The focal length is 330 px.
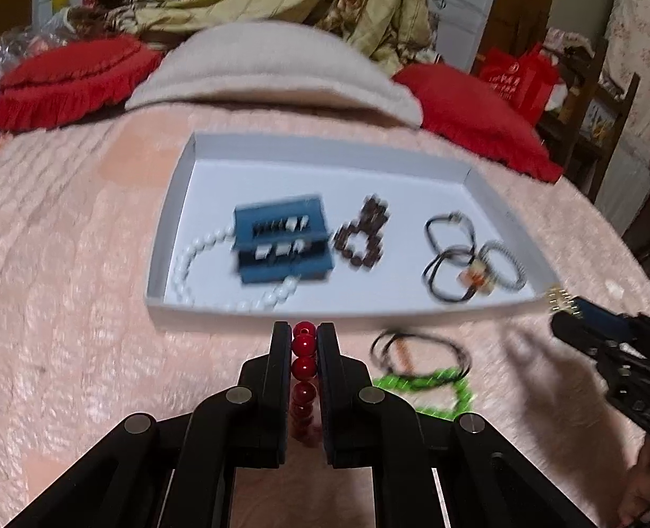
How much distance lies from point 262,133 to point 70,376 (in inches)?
10.79

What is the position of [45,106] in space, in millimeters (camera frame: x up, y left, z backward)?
(222, 388, -292)

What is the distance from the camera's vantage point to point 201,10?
0.660 meters

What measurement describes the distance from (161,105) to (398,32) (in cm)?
89.5

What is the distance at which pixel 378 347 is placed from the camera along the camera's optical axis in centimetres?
20.7

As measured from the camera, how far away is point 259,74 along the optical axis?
0.386 metres

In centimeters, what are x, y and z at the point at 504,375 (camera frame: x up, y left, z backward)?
(-8.4, -13.5, -20.9)

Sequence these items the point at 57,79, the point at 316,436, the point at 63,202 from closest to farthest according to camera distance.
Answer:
the point at 316,436
the point at 63,202
the point at 57,79

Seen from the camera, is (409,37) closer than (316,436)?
No

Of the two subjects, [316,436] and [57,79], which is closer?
[316,436]

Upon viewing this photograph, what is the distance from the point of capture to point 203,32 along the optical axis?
1.373ft

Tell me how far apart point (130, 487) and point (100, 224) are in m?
0.239

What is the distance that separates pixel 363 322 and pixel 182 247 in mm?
141

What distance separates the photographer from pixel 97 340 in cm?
16.1

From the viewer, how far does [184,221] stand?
0.808ft

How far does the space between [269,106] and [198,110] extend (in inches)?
4.24

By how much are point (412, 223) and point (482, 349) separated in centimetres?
13.9

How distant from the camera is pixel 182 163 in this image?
259 mm

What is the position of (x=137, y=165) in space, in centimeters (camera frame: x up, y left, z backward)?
(9.9, 18.8, -28.1)

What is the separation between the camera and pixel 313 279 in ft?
0.764

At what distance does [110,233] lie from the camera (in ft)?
0.716

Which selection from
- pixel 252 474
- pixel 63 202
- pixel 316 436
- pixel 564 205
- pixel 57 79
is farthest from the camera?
pixel 564 205

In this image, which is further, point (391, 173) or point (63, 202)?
point (391, 173)
